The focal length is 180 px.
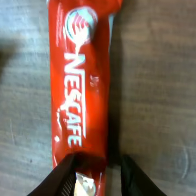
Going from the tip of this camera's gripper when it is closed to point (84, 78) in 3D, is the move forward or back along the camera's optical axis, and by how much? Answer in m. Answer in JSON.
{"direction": "back", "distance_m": 0.017}

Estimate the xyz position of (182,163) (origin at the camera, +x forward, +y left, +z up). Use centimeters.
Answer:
(8.9, -4.3, -3.3)

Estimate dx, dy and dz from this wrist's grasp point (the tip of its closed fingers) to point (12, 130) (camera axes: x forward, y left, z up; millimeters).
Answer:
(18, 55, 14)

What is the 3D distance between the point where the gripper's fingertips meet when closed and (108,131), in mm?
17

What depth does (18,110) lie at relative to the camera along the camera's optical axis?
0.108 meters

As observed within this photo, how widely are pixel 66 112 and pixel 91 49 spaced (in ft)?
0.103

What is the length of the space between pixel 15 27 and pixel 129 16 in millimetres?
61

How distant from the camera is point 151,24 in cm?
7.8

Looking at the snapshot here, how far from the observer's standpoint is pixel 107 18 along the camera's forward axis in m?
0.075

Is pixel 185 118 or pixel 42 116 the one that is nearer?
pixel 185 118

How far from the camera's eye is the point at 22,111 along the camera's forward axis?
0.352ft

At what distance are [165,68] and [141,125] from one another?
31mm

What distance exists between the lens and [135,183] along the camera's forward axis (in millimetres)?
64

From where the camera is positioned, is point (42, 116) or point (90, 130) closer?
point (90, 130)

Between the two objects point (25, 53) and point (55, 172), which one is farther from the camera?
point (25, 53)

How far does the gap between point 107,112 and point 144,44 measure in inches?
1.42

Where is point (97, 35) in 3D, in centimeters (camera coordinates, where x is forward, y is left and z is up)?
(7.4, 0.0, 2.6)

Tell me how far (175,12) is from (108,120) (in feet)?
0.186

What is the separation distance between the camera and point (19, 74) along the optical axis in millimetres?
102

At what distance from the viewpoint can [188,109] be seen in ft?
0.270

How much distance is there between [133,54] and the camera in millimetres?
83

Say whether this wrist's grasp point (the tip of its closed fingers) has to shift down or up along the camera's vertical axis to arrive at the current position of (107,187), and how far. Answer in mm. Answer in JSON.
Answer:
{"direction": "down", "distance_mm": 19}

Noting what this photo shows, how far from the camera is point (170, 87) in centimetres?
8.2

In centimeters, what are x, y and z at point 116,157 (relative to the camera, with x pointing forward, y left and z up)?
(9.8, -1.0, -3.3)

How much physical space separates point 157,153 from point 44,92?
0.070 m
